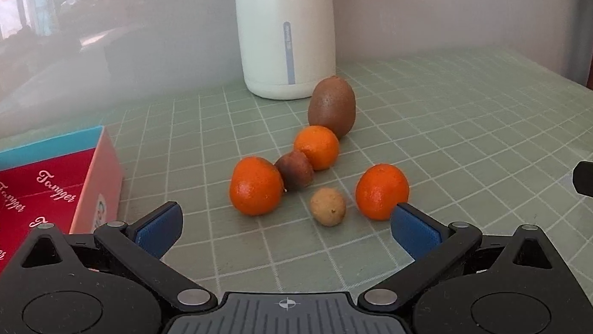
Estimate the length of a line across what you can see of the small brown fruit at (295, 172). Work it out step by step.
Actual span ≈ 2.9 cm
Opposite edges: (287, 153), (303, 187)
Span in the image = √((303 − 287)² + (187 − 153)²) = 38 px
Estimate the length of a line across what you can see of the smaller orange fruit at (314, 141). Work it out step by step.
Actual span ≈ 3.8 cm
Opposite edges: (303, 130), (334, 162)
Span in the image = √((334 − 303)² + (162 − 130)²) = 45 px
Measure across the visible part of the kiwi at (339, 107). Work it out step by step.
Actual span ≈ 4.7 cm
Opposite edges: (312, 94), (355, 115)
Span in the image = √((355 − 312)² + (115 − 94)²) = 48 px
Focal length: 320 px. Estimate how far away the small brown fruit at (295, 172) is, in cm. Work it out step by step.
Depth = focal length × actual span / span in the image = 320 × 2.9 / 38 = 24.4 cm
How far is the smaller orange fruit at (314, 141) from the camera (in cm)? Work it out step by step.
Depth = focal length × actual span / span in the image = 320 × 3.8 / 45 = 27.0 cm
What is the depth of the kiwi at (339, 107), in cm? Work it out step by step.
Depth = focal length × actual span / span in the image = 320 × 4.7 / 48 = 31.3 cm
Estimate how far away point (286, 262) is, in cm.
19.2
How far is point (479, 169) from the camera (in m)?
0.248
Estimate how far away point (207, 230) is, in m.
0.221
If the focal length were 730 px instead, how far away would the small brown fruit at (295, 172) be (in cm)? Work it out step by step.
Depth = focal length × actual span / span in the image = 730 × 2.9 / 38 = 55.7 cm
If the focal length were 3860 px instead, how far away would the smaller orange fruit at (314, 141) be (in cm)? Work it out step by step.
Depth = focal length × actual span / span in the image = 3860 × 3.8 / 45 = 326.0 cm
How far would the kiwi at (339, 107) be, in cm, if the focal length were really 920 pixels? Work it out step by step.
Depth = focal length × actual span / span in the image = 920 × 4.7 / 48 = 90.1 cm
